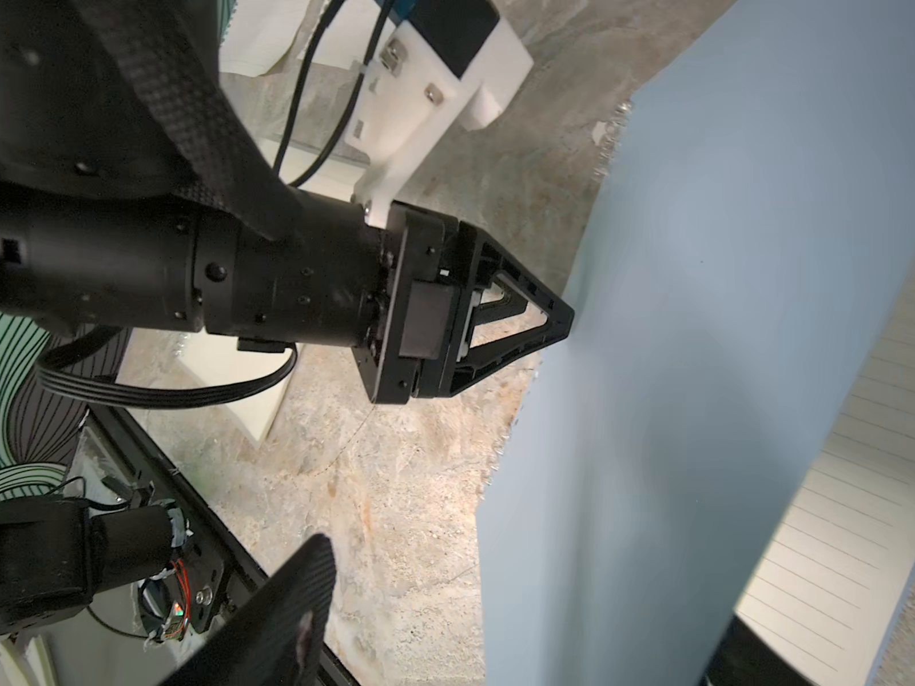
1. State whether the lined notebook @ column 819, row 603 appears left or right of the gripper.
The answer is right.
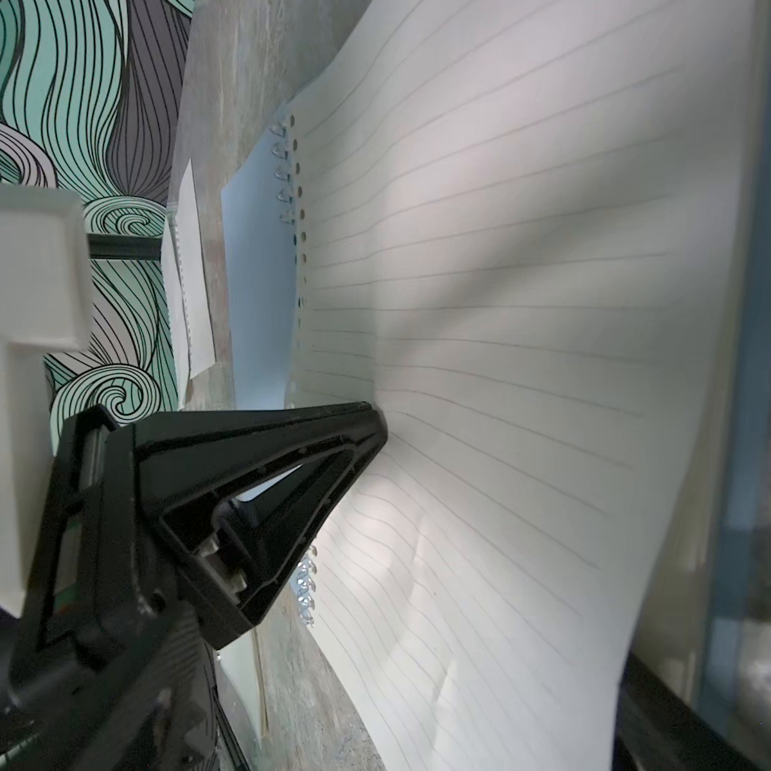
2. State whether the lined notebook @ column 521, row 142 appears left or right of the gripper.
The answer is right.
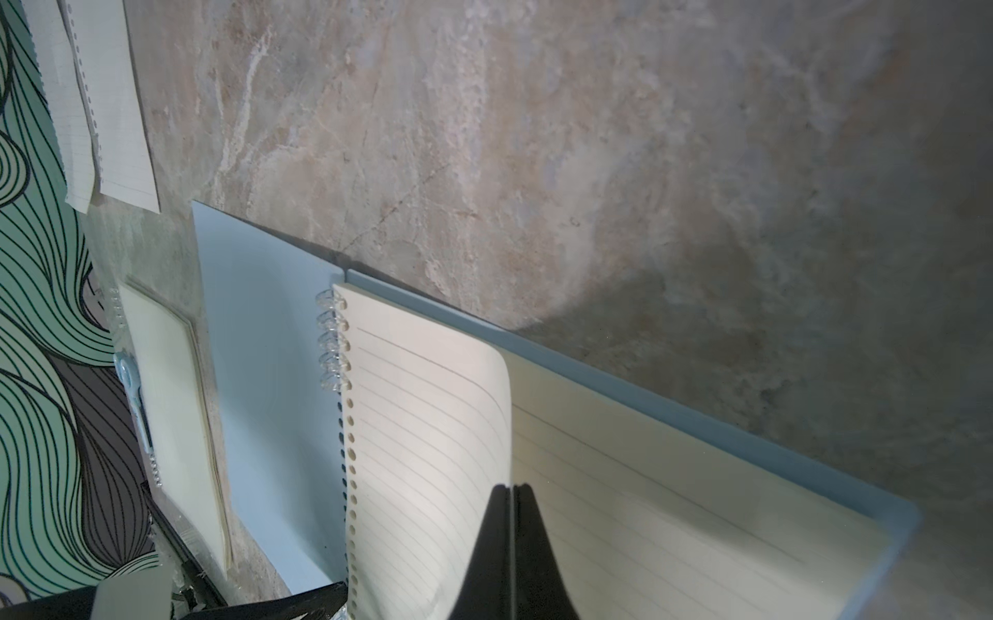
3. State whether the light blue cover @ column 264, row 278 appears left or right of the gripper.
The answer is left.
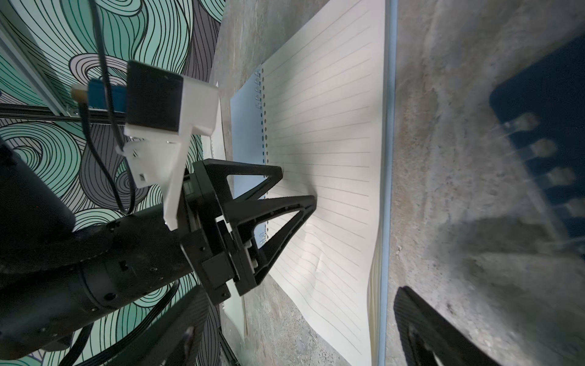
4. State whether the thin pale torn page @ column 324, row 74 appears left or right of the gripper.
The answer is right.
